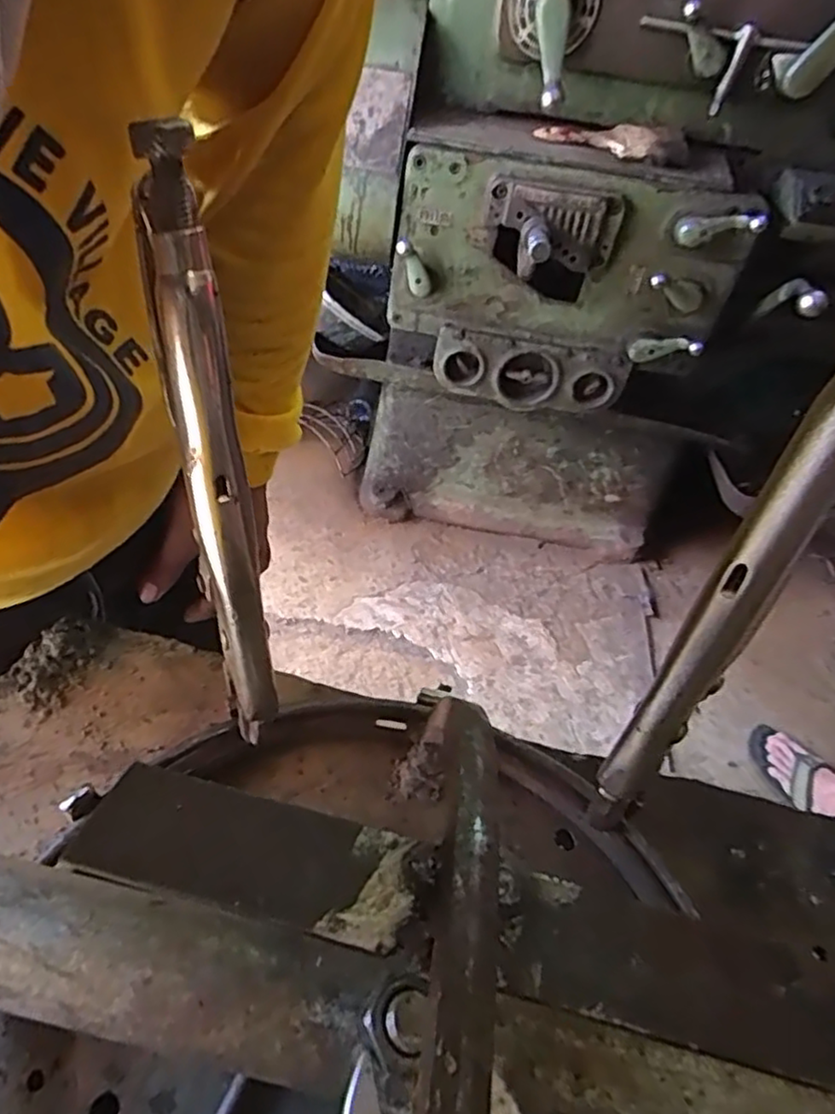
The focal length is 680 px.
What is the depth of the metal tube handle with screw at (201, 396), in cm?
18.0
